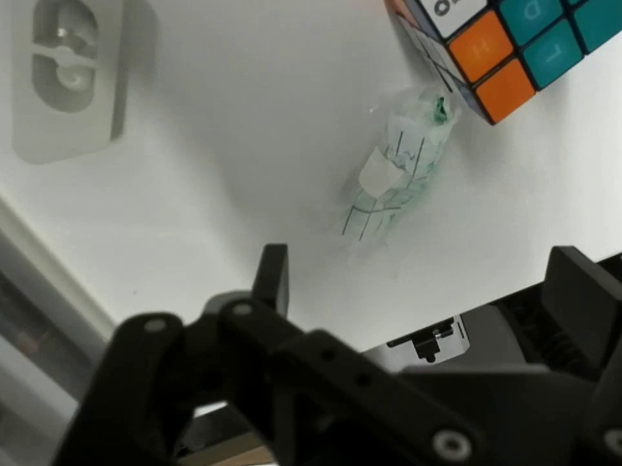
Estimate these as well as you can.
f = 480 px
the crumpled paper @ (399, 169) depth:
24.3 centimeters.
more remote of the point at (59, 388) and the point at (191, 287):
The point at (191, 287).
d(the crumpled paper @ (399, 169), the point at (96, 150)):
14.0 centimeters.
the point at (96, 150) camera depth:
20.3 centimeters.
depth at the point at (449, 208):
26.0 centimeters.
